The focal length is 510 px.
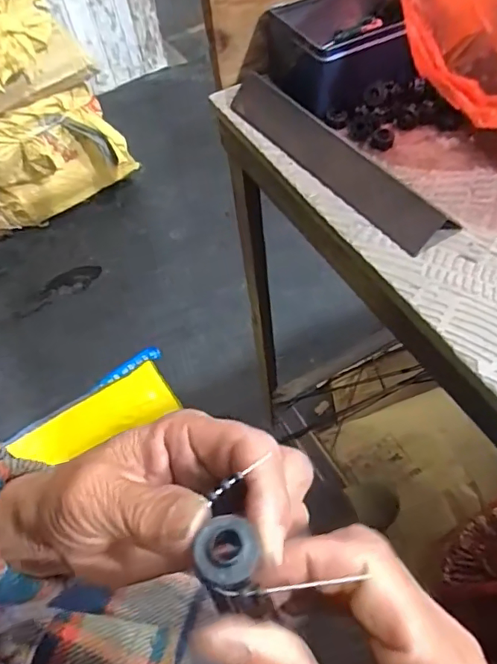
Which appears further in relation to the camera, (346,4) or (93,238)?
(93,238)

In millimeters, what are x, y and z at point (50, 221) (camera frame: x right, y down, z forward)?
(-640, -358, 1688)

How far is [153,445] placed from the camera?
0.627 ft

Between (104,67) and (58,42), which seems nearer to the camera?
(58,42)

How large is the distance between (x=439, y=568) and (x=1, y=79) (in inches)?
58.49

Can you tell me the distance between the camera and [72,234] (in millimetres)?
1670

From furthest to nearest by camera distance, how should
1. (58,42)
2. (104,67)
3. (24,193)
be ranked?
(104,67) > (24,193) > (58,42)

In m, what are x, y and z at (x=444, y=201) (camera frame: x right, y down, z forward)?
(0.156, -0.104, 0.401)

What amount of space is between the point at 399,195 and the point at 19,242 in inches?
58.69

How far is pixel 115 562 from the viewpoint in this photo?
20.4cm

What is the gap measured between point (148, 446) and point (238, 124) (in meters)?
0.371

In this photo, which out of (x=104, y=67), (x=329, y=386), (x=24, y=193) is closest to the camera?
(x=329, y=386)

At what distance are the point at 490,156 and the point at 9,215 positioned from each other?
1.538m

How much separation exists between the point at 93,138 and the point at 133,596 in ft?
4.550

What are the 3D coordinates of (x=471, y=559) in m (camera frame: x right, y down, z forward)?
(0.380, 0.388, 0.844)

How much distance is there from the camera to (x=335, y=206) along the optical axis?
0.405 m

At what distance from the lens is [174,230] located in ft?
5.429

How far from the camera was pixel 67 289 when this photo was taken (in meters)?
1.526

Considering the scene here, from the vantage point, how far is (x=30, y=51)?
135.3 centimetres

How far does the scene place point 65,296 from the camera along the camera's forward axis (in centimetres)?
151.5

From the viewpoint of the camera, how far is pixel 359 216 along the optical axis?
39.3 centimetres

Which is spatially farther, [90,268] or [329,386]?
[90,268]

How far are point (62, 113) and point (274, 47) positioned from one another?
1.224 metres
